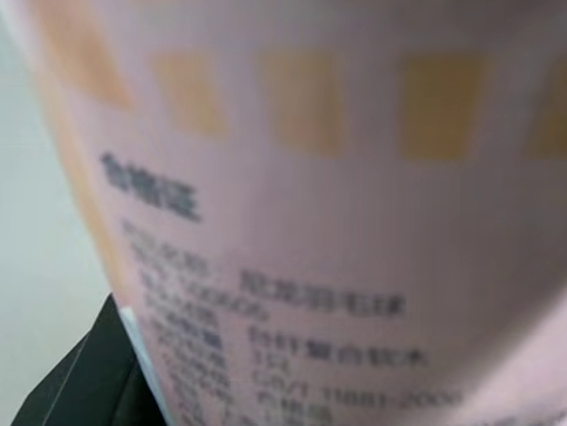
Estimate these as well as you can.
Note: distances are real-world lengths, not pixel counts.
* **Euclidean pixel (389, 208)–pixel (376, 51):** 0.5 inches
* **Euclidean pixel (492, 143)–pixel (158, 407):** 2.0 inches
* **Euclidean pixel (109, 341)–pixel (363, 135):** 1.8 inches
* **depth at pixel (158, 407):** 2.7 inches
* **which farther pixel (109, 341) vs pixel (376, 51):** pixel (109, 341)
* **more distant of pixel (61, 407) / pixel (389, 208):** pixel (61, 407)
